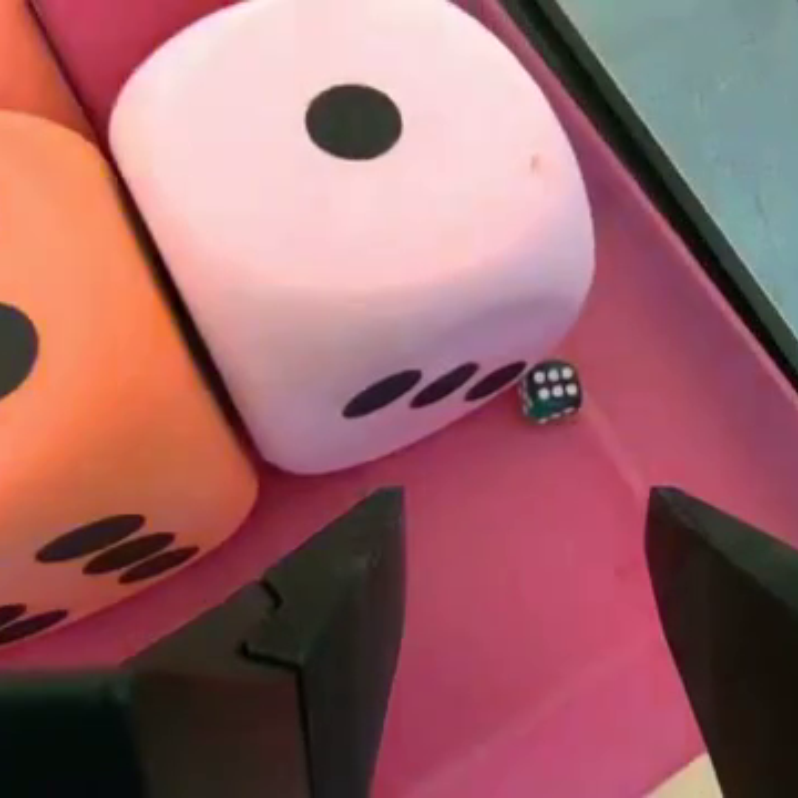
Prompt: If the pink die located at x=351, y=222 and the tiny dark die located at x=550, y=393 swapped places, would the pink die located at x=351, y=222 end up farther right in the picture?
Response: yes

Prompt: If a depth image from this camera shows near things brighter, would the tiny dark die located at x=550, y=393 appear darker than the pink die located at x=351, y=222?
Response: yes

Prompt: Putting the pink die located at x=351, y=222 into the spot the tiny dark die located at x=550, y=393 currently occupies means moving it which way in the image, left or right?
Response: right

